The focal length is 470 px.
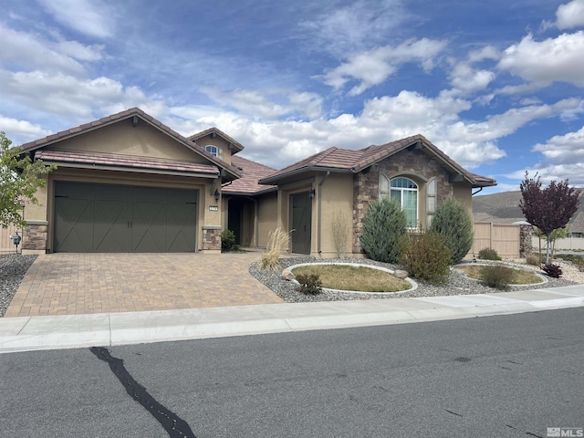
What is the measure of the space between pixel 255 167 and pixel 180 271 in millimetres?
17111

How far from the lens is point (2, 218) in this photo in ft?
37.1

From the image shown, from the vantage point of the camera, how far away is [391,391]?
5125 mm

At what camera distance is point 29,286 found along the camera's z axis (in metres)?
10.6

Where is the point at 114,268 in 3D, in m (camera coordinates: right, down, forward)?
(-4.89, 1.37, 13.02)

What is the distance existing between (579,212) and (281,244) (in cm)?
6092

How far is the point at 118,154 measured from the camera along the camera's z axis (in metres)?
17.0

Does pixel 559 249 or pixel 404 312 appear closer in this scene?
pixel 404 312

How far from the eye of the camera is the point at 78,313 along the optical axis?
29.0 feet

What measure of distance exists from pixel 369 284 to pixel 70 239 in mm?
10375

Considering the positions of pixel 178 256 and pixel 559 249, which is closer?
pixel 178 256

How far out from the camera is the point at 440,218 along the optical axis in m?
17.1

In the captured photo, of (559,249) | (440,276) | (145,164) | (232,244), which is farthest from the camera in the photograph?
(559,249)

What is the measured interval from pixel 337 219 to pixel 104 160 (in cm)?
847

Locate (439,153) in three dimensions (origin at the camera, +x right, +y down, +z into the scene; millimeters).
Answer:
(5778, -2558, 18516)

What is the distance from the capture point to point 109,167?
15.9 metres

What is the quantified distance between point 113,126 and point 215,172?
3.99 m

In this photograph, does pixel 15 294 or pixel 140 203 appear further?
pixel 140 203

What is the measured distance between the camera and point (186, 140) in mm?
17719

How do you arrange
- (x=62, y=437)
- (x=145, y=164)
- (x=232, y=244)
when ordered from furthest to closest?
(x=232, y=244) → (x=145, y=164) → (x=62, y=437)

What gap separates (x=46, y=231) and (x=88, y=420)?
12.8 metres

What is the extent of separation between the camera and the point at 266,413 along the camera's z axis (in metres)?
4.46

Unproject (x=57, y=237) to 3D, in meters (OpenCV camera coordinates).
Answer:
(-8.04, 0.64, 16.16)
